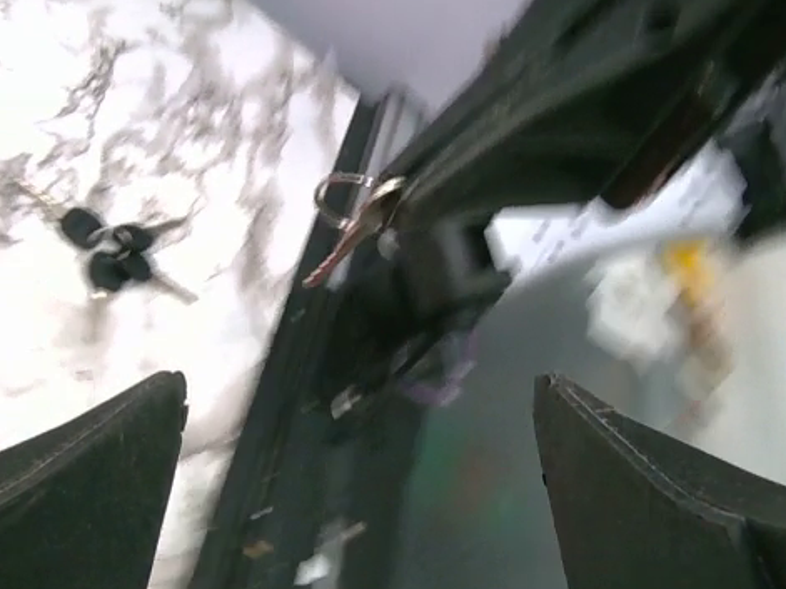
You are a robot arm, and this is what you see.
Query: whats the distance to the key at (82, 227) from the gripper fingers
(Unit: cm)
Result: 35 centimeters
